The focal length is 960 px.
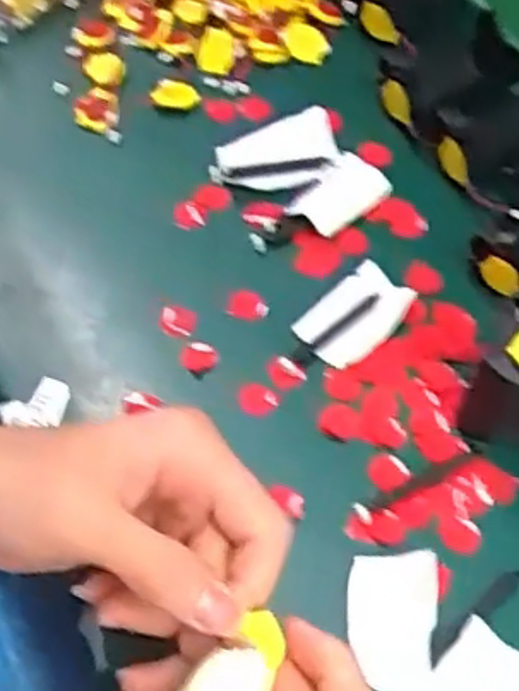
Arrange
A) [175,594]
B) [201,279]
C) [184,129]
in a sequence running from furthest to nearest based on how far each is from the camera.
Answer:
[184,129], [201,279], [175,594]

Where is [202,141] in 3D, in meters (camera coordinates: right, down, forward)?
(-0.030, -0.108, 0.521)

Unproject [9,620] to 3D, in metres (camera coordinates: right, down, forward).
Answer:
(-0.151, 0.166, 0.574)

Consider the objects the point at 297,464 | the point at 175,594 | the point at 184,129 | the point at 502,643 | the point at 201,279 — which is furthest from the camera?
the point at 184,129

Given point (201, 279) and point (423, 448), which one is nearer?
point (423, 448)

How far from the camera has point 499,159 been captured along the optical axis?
0.49 m

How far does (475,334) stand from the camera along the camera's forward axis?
1.522 feet

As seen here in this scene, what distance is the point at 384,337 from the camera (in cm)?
46.4

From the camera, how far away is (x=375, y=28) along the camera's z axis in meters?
0.57

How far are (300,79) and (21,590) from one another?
350 mm

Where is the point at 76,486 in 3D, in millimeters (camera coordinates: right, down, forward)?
(-58, 45, 303)

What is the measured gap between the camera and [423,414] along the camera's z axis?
1.427ft

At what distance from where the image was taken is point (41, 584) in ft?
1.96

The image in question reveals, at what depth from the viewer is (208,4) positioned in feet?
1.88

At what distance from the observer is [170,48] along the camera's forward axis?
566mm

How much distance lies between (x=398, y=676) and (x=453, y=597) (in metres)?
0.04

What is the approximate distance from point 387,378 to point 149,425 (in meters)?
0.16

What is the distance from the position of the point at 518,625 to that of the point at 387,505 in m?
0.07

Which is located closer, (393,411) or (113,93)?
(393,411)

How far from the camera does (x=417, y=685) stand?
0.36 metres

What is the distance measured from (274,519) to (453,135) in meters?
0.26

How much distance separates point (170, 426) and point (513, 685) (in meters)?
0.17

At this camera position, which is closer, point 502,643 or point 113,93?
point 502,643
